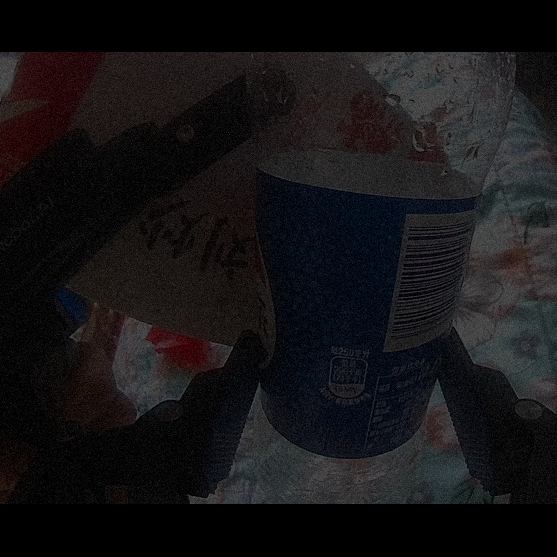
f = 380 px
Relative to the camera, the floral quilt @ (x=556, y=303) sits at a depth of 0.183 m.
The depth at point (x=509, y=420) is 0.065 m.
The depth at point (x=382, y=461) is 0.104 m.
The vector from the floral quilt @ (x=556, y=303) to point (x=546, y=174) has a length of 0.123 m.
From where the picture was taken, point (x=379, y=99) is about 0.065 m away.
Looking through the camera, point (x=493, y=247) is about 0.222 m away.
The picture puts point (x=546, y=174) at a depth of 0.238 m.
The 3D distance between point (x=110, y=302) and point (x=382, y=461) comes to 0.101 m.
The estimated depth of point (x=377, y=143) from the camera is 0.068 m.
